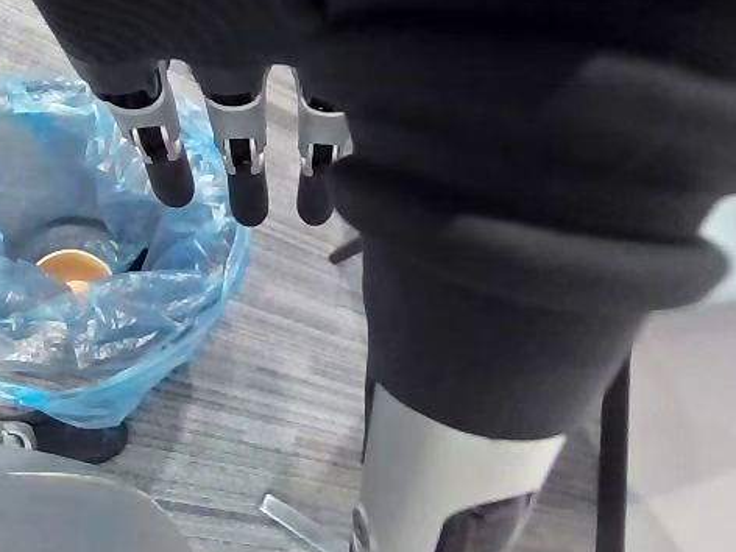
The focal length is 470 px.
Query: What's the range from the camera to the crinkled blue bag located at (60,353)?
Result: about 27.3 centimeters
